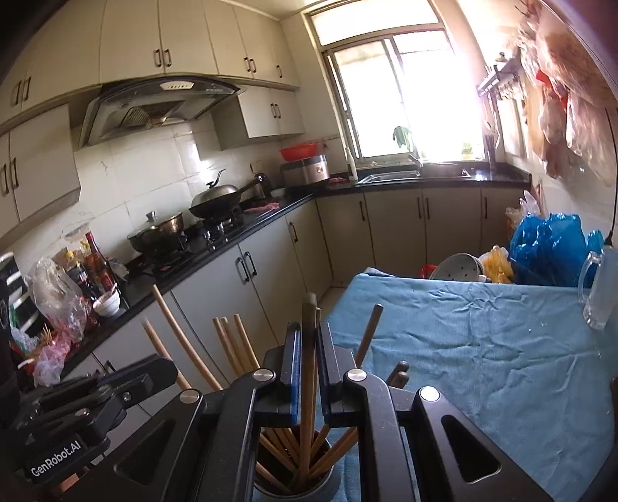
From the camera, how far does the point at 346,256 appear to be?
172.2 cm

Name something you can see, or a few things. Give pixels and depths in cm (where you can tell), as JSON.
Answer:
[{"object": "holder", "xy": [293, 490]}, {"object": "blue cloth", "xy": [482, 347], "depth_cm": 29.6}]

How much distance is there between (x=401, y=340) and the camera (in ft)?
1.229

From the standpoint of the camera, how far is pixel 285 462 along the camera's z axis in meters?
0.170

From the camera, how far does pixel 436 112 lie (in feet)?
4.419

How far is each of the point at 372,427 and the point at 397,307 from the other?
44.1cm

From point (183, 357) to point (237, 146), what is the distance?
1.461 meters

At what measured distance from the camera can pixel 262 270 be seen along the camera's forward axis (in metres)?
1.204

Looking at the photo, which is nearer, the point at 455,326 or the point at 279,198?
the point at 455,326

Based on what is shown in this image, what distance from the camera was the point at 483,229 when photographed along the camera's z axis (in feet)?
3.561

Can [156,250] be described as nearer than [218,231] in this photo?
Yes

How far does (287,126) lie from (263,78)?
1.573 feet

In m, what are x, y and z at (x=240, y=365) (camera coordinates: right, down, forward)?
(-0.056, 0.086, 0.190)

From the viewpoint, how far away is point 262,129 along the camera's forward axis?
146.6cm

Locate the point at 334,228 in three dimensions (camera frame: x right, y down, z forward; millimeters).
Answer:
(209, -266, 1649)

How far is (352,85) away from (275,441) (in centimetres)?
227.5

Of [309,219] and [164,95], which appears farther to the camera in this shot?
[309,219]

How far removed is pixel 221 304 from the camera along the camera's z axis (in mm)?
986
